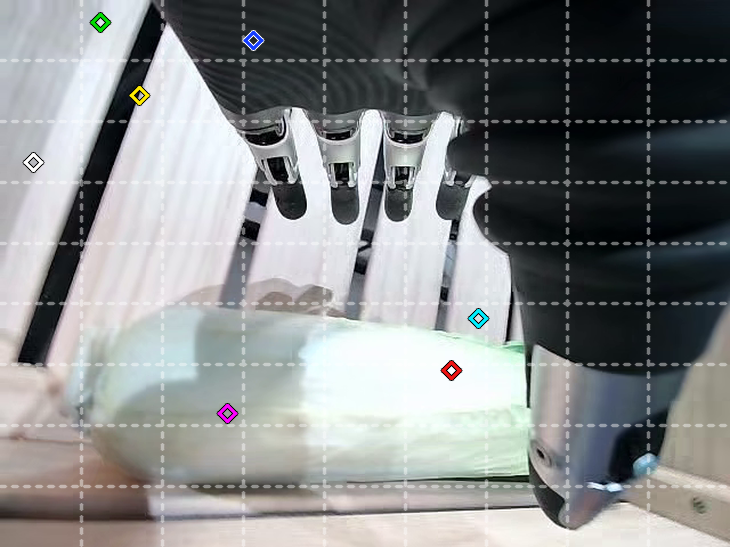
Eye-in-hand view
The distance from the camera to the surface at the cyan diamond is 29 centimeters.
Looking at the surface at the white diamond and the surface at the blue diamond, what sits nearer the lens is the surface at the blue diamond.
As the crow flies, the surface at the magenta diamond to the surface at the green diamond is 22 centimeters.
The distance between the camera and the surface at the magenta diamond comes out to 12 centimeters.
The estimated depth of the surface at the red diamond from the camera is 16 centimeters.
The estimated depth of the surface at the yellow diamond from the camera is 20 centimeters.
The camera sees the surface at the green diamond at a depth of 19 centimeters.
